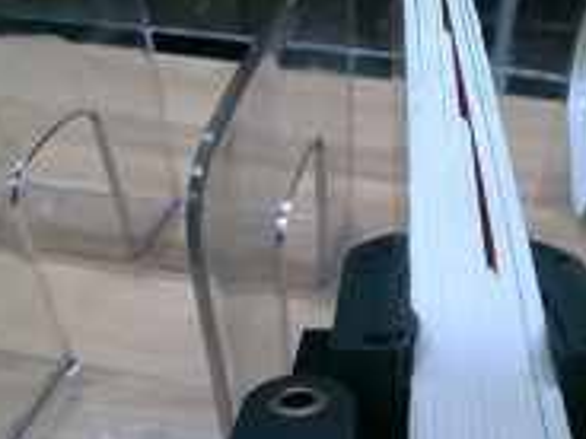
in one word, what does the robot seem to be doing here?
gripping
I'd like to know the distance between the point @ (466, 259) and the surface at (482, 186). A rough figure will do.
about 2 centimetres
If I'm looking through this camera, how far away is the surface at (58, 303)? A rough figure will do.
about 28 centimetres
So how far away from us is the surface at (4, 112) in this picture? A rough figure will do.
about 20 centimetres
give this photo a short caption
black gripper beside clear plastic dividers
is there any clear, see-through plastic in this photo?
yes, there are clear plastic panels on the left side.
which is nearer, the surface at (46, 313) or the surface at (472, 281)
the surface at (472, 281)
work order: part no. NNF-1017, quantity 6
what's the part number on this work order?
the part number is NNF-1017.
